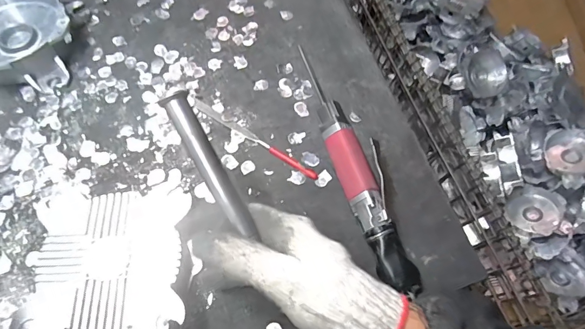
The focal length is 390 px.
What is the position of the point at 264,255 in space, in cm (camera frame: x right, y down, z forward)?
(-2.0, 6.5, 28.0)

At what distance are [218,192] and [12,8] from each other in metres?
0.397

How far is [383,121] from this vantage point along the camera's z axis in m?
0.457

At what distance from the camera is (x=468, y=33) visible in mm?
1149

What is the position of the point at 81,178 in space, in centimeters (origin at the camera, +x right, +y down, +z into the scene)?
(-22.0, 1.5, 41.2)

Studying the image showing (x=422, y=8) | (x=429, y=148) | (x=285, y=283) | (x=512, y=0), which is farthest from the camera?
(x=512, y=0)

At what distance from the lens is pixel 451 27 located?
116.0cm

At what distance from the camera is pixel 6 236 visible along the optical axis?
0.388m

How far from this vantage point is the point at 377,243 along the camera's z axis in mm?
370

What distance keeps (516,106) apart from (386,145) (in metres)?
0.777

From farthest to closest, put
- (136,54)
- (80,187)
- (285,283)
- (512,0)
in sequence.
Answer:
1. (512,0)
2. (136,54)
3. (80,187)
4. (285,283)

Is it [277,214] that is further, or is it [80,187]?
[80,187]

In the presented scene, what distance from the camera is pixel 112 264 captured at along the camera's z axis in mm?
342

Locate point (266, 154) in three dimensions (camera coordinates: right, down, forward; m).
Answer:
(-0.028, -0.011, 0.432)

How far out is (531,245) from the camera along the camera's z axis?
1.006 m

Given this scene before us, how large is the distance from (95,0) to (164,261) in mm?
371

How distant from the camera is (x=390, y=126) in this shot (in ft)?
1.490

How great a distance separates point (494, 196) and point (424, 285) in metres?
0.741

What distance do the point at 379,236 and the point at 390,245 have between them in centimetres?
1.3

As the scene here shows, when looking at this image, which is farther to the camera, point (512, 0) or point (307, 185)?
point (512, 0)

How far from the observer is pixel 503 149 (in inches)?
38.24

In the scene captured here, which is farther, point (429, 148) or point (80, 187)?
point (429, 148)

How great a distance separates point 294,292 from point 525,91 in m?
1.043
